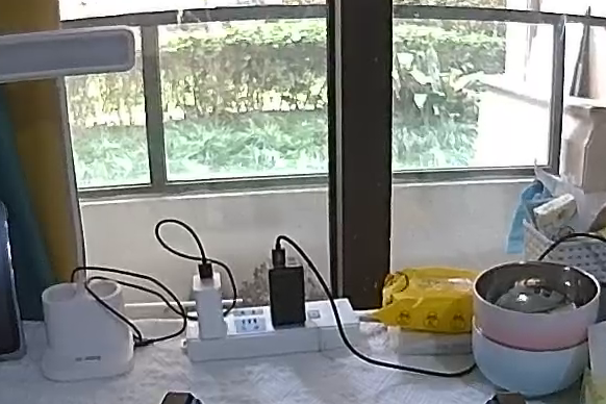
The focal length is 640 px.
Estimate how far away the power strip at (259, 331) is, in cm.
68.6
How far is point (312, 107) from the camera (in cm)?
202.8
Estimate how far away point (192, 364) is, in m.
0.661
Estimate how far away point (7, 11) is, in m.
0.570
